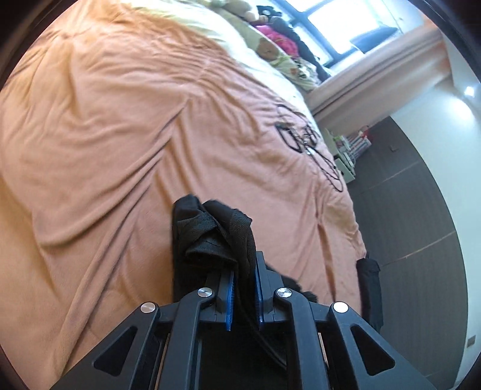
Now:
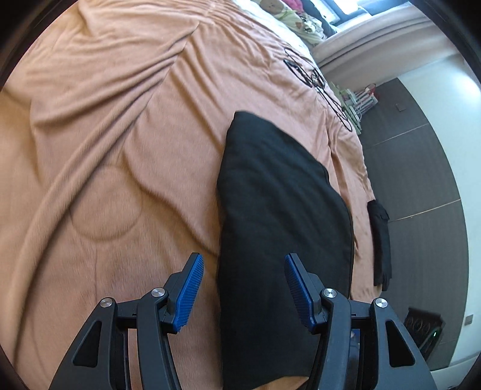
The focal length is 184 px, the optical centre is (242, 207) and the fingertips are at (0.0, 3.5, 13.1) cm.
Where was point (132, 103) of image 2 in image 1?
[123, 223]
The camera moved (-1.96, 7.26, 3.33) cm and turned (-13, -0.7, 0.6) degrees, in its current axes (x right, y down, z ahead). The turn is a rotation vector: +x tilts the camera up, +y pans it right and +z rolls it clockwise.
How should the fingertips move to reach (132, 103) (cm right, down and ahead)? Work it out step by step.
Same point in image 1: (123, 223)
Lens distortion: too large to triangulate
Estimated depth ~ 12.0 cm
Right of the camera ~ -9.5 cm
Down from the camera ~ -9.0 cm
Offset = (right, down, depth) - fingertips = (-9.5, -9.0, 12.0) - (0.0, 3.5, 13.1) = (-9.5, -12.5, -1.1) cm
Between the fingers? no
